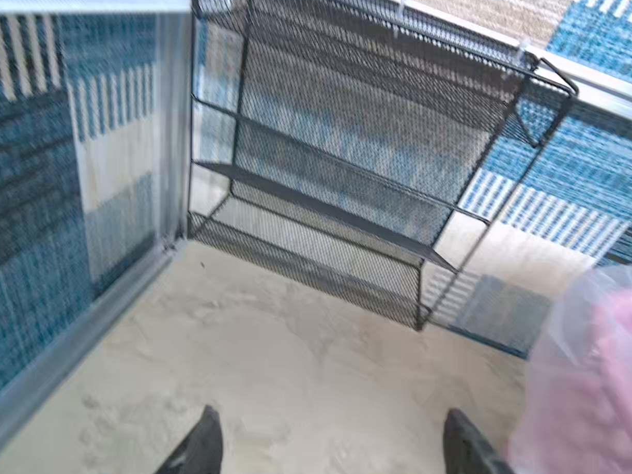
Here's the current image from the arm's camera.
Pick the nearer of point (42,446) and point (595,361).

point (595,361)

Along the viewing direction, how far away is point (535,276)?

51.9 centimetres

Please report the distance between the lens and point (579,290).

27.2 centimetres

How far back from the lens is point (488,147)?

42.9 centimetres

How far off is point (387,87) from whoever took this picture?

41.5 centimetres

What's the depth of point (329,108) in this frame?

44.9 centimetres

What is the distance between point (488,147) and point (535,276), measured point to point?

22.1 centimetres

